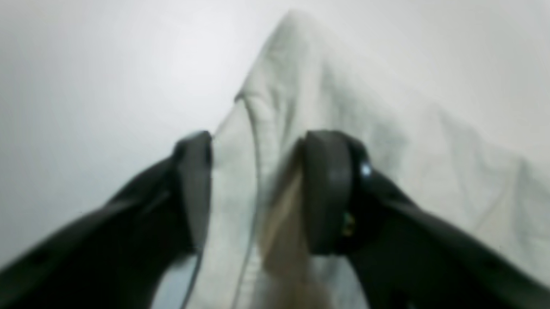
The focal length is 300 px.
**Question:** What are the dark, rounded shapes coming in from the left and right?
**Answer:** They are the fingers of the gripper.

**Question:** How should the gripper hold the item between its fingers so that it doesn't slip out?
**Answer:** Pinch a thick fold firmly and lift it slowly so the soft material doesn't slide free.

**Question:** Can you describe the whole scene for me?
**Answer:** Two dark gripper fingers reach in from the lower corners and meet around a piece of pale, creased cloth. The background is a plain, light grey surface, and the picture is quite blurry.

**Question:** Is the point seen at 398,149 set back farther from the camera than the spot at pixel 58,55? True or false?
**Answer:** True

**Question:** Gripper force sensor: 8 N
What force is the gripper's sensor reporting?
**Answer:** 8 N

**Question:** How far from the camera would you say the spot at pixel 14,244 is in centimetres?
**Answer:** 9.1

**Question:** Does the spot at pixel 291,285 fall at a range of less than 7 centimeters from the camera? True or false?
**Answer:** False

**Question:** Now find how far the spot at pixel 14,244 is from the point seen at 398,149. Give it in centimetres.
**Answer:** 15.4

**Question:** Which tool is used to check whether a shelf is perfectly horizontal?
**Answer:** A spirit level

